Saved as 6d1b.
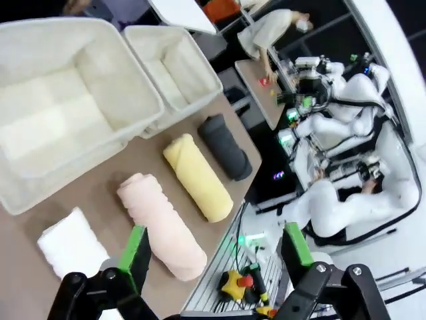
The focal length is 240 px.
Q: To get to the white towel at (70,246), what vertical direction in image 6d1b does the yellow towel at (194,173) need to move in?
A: down
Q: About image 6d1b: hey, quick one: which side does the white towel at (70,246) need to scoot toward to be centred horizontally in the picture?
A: right
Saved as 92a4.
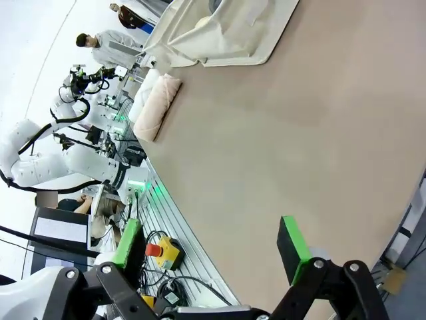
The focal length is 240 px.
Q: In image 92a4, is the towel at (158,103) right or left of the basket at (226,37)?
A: left
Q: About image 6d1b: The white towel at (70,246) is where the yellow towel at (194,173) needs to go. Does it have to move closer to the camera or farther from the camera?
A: closer
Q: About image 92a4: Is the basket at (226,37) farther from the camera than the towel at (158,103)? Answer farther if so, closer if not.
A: closer
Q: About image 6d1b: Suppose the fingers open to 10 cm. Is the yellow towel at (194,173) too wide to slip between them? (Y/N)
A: N
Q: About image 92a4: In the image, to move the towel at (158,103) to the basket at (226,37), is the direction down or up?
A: up
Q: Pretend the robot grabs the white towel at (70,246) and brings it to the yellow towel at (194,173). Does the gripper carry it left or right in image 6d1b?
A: right
